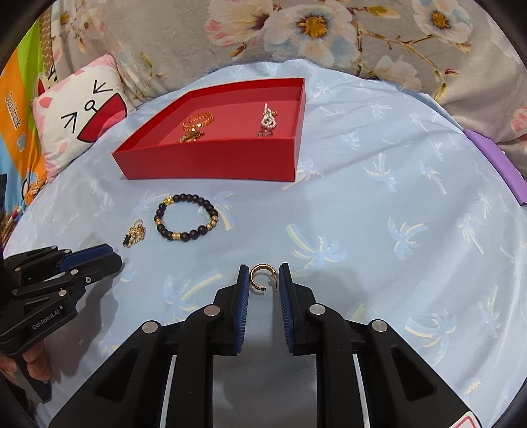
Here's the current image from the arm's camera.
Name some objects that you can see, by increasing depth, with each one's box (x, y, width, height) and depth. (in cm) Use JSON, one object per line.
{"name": "black bead bracelet", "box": [154, 194, 64, 48], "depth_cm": 16.5}
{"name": "gold chain jewelry", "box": [123, 219, 23, 29], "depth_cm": 17.5}
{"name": "red box", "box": [113, 78, 193, 103], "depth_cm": 17.7}
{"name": "gold chain jewelry", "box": [258, 103, 19, 35], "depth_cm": 27.1}
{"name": "gold chain jewelry", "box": [182, 112, 32, 20], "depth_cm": 33.0}

